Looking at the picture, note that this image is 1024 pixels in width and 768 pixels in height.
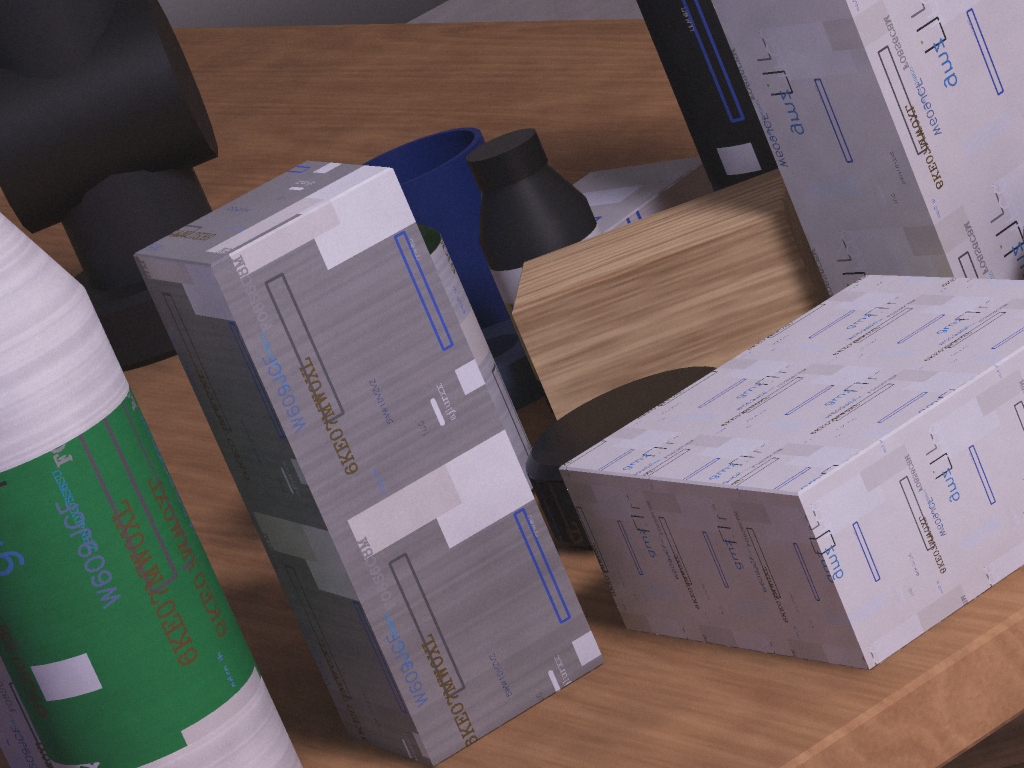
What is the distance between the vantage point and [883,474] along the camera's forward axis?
1.346m

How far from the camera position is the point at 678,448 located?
1415 millimetres

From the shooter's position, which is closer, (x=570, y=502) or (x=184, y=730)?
(x=184, y=730)

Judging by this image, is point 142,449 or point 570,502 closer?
point 142,449

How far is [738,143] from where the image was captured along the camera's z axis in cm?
176.6

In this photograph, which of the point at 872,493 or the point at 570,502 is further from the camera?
the point at 570,502

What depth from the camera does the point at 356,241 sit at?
138.9 cm

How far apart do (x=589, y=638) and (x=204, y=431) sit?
1.634 feet

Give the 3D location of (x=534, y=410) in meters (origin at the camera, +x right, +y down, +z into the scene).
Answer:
(0.009, 0.011, 1.741)

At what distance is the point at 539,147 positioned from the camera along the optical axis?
1.697 m

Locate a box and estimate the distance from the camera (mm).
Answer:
(824,478), 1334 mm

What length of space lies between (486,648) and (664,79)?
79.5 centimetres

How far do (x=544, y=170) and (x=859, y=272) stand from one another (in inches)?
6.69

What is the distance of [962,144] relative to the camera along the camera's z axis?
1.548 meters

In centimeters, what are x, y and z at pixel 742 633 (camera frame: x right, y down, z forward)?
(7.5, 8.1, 140.1)

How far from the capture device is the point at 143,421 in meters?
1.413

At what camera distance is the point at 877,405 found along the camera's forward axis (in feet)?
4.514

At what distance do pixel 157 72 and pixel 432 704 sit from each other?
2.214 ft
